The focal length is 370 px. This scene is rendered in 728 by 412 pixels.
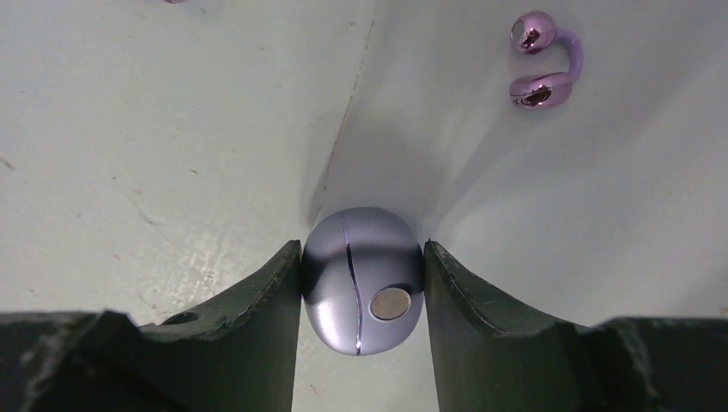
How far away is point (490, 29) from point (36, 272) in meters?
0.22

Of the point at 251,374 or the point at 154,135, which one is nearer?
the point at 251,374

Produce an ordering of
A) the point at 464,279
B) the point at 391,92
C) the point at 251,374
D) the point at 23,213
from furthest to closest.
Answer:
the point at 23,213 > the point at 391,92 > the point at 464,279 > the point at 251,374

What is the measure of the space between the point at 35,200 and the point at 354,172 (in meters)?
0.13

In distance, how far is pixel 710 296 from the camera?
17.7 cm

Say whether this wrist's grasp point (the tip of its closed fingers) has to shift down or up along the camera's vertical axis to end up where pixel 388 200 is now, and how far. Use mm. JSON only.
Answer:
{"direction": "up", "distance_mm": 20}

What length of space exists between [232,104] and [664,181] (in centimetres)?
17.1

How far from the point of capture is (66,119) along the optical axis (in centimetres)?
13.4

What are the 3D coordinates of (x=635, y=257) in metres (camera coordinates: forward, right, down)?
(0.165, 0.121, 0.022)

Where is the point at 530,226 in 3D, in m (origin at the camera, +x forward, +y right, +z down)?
(0.157, 0.070, 0.008)

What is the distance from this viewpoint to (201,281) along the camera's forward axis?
0.17 meters

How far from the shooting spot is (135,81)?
5.01 inches

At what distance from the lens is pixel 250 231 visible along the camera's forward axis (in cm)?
15.8

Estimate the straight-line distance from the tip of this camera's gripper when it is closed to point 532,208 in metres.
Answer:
0.07

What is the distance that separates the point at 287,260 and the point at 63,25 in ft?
0.34

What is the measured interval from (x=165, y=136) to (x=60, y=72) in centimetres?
3.8

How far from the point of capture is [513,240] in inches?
6.33

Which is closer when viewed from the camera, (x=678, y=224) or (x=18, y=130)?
(x=18, y=130)

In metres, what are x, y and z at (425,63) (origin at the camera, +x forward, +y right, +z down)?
(0.125, 0.020, -0.049)

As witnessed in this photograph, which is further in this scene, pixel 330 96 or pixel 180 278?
pixel 180 278

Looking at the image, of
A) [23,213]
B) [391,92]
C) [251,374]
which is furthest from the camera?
[23,213]

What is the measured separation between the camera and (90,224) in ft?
0.51

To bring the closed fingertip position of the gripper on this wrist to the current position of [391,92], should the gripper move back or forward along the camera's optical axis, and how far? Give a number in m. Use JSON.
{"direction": "back", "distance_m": 0.020}

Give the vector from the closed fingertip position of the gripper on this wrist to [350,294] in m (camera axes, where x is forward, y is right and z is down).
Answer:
(-0.017, -0.005, 0.014)

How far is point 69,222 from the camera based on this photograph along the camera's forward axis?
155 millimetres

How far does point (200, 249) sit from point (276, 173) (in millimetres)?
53

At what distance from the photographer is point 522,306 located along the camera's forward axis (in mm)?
84
